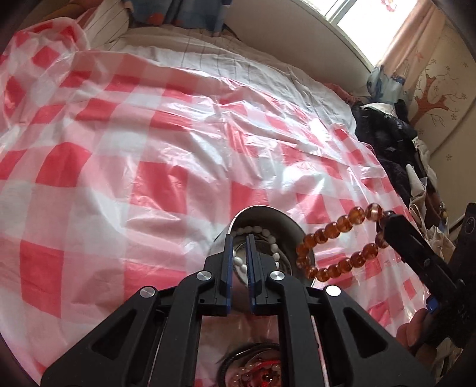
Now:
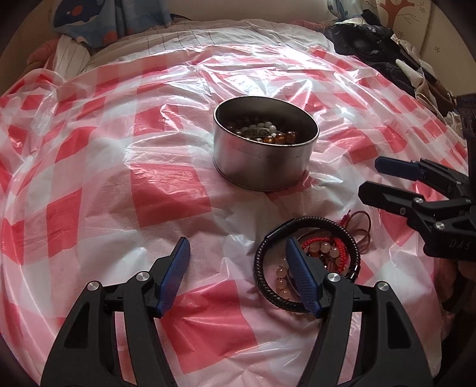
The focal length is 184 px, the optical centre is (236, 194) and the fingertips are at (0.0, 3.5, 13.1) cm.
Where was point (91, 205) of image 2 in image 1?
[78, 292]
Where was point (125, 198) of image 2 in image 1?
[117, 300]
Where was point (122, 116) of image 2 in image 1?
[124, 154]
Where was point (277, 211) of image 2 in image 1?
[249, 332]
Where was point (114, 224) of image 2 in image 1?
[101, 317]
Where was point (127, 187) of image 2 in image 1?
[119, 290]
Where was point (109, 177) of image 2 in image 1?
[99, 271]
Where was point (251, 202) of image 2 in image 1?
[231, 322]
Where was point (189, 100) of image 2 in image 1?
[201, 168]
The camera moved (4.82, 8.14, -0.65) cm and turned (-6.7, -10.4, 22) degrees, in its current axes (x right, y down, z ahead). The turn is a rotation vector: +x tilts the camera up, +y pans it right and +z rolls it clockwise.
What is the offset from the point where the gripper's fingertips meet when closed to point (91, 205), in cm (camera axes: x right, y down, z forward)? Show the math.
Match in image 1: (78, 292)
Lens distortion: too large to triangulate
Estimated depth ≈ 11.2 cm
Right of the camera ≈ -11.5 cm
Down from the camera ≈ 0.9 cm
Offset = (right, down, depth) - fingertips = (-11.5, 0.9, 11.2) - (0.0, 3.5, 13.1) = (-11.5, -2.6, -1.9) cm
Is that point where the fingertips would close? no
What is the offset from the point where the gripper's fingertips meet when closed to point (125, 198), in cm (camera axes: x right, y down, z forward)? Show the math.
Match in image 1: (117, 300)
Lens distortion: too large to triangulate
Estimated depth ≈ 12.0 cm
Right of the camera ≈ -8.3 cm
Down from the camera ≈ 0.3 cm
Offset = (right, down, depth) - fingertips = (-8.3, 0.3, 12.0) - (0.0, 3.5, 13.1) = (-8.3, -3.2, -1.1) cm
Is that point where the fingertips would close? no
